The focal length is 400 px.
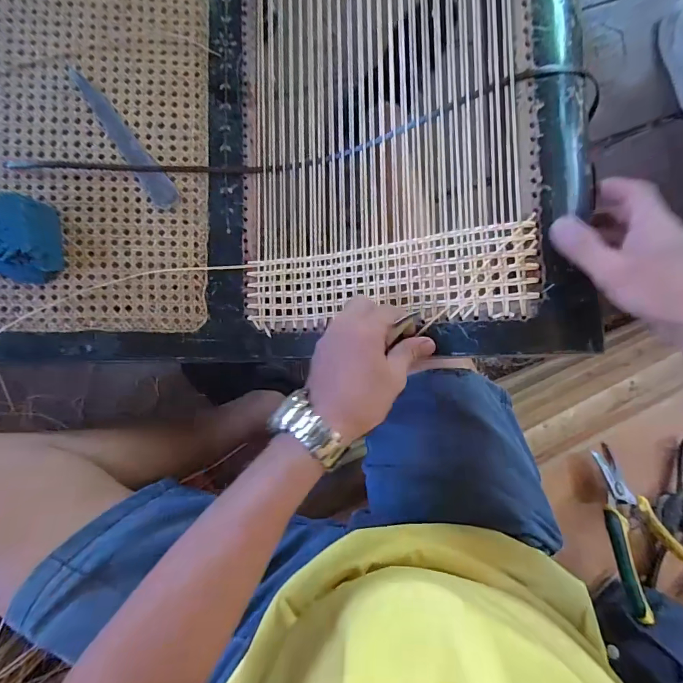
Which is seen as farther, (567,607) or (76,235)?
(76,235)

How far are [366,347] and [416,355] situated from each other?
0.206 ft

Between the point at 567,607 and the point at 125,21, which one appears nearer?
the point at 567,607

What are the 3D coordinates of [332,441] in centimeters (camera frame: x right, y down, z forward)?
(-0.6, 7.3, 29.0)

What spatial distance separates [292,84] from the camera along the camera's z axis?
46.7 centimetres

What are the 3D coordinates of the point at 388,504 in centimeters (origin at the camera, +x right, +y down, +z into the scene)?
(5.2, 18.0, 44.2)

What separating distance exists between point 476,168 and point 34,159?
1.548 ft

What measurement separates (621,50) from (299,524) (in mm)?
1213

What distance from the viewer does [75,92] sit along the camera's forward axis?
45.0cm

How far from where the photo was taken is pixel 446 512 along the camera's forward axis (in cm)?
42.8

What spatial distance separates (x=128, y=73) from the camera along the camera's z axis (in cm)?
45.8

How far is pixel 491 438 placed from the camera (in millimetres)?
456

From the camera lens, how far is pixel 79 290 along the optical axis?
438mm

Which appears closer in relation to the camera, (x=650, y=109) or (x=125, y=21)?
(x=125, y=21)

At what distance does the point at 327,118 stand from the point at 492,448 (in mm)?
417

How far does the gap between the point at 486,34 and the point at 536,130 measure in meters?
0.104

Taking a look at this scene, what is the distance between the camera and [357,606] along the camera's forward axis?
0.282 meters

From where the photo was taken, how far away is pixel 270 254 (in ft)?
1.505

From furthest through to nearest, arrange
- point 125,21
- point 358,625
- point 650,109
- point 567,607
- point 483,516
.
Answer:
point 650,109 → point 125,21 → point 483,516 → point 567,607 → point 358,625

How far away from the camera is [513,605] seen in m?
0.304

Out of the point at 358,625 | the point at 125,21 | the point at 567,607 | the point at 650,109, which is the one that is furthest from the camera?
the point at 650,109

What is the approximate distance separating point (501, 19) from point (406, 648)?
0.508 meters

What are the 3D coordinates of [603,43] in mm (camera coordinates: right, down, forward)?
(600, -682, 916)
